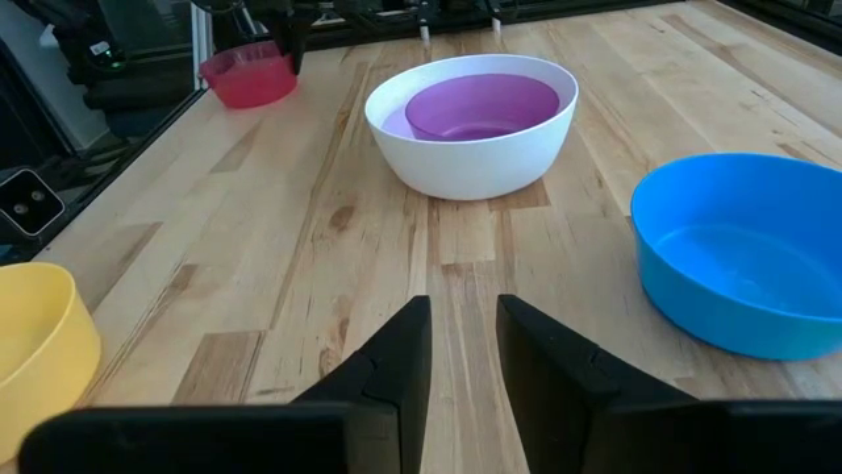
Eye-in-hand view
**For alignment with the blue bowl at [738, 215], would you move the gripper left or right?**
right

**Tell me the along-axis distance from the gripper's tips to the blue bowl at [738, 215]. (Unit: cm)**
14.8 cm

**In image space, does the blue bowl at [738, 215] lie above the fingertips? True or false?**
true

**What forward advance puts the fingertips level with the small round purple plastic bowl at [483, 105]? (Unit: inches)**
12.4 in

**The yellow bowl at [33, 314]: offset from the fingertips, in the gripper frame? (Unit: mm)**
left 253 mm, down 80 mm, forward 132 mm

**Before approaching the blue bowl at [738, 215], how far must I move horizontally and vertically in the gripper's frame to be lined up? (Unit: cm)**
right 17.9 cm, down 2.1 cm

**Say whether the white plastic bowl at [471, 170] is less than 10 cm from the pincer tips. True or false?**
false

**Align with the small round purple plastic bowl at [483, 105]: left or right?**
right

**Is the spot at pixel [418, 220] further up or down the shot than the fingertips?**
up

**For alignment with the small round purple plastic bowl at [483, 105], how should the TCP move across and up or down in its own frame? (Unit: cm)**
right 4.4 cm, up 3.2 cm

